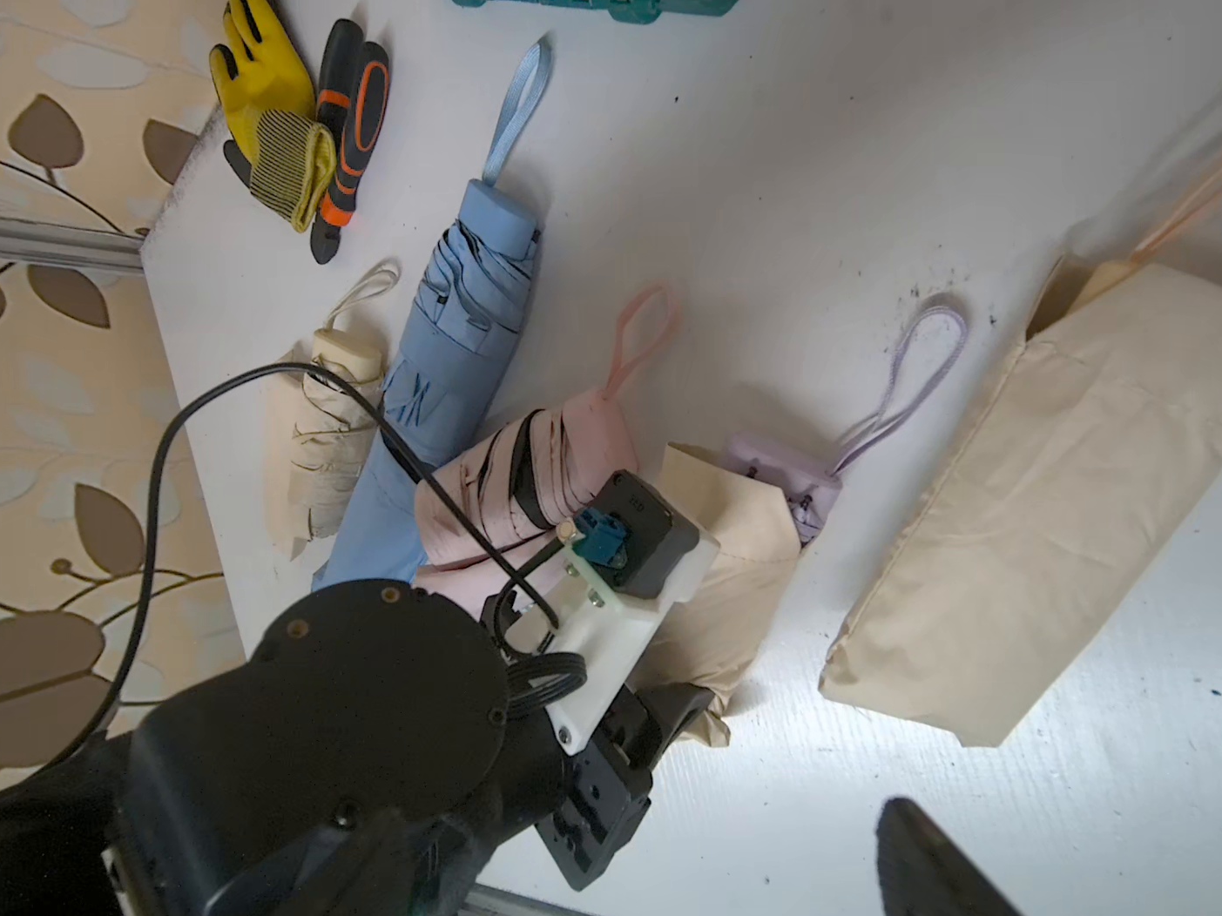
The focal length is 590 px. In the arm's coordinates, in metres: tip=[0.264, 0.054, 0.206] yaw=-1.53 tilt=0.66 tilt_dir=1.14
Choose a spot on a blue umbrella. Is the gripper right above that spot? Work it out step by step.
Blue umbrella: pixel (467, 319)
Where the gripper would land: (869, 590)
Offset right in the image ≈ -0.238 m
Offset up in the image ≈ 0.108 m
Image right, in the arm's axes = (cos(yaw), sin(yaw)) = (cos(-1.53), sin(-1.53)) = (0.041, -0.999)
Image up, in the arm's axes = (-sin(yaw), cos(yaw)) = (0.999, 0.041)
Move = offset right × image right + offset up × image up = -0.238 × (0.041, -0.999) + 0.108 × (0.999, 0.041) = (0.098, 0.242) m
New position = tip + move = (0.264, 0.054) + (0.098, 0.242) = (0.362, 0.296) m
Distance to move = √(0.098² + 0.242²) = 0.261 m
Lined up (within 0.02 m)? 0.261 ≥ 0.02, so no
